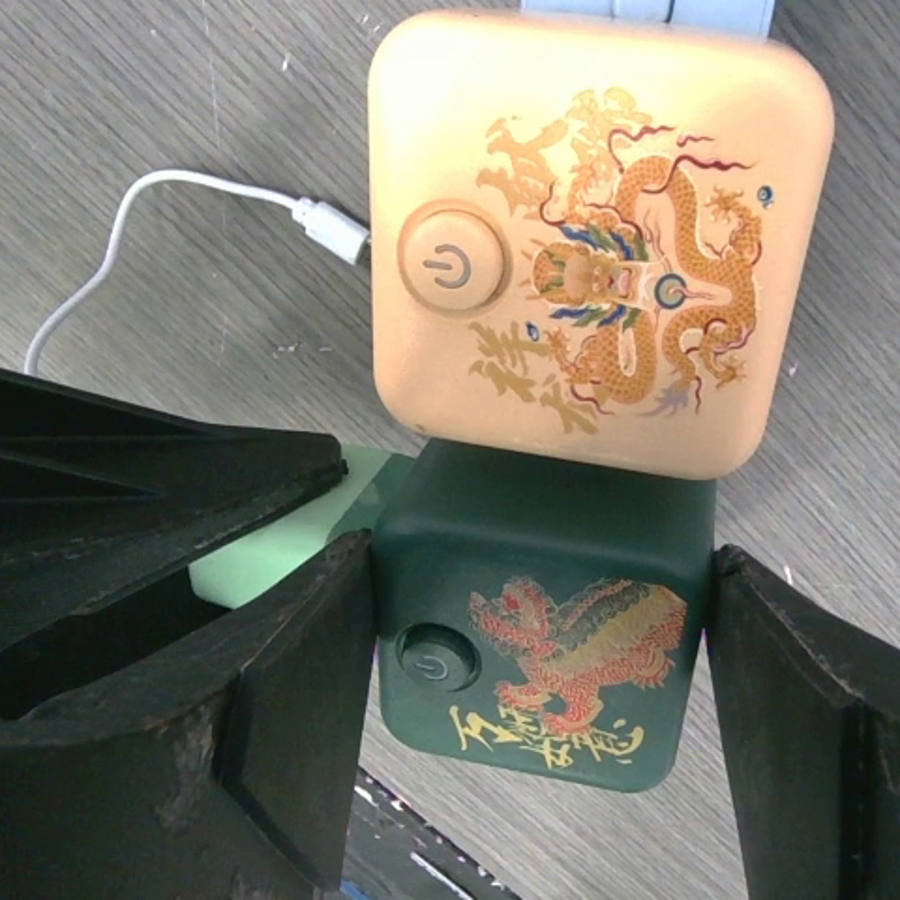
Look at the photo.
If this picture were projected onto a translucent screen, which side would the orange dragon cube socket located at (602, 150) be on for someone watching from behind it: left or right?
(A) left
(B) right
A
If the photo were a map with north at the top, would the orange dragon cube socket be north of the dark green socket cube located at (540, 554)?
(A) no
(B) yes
B
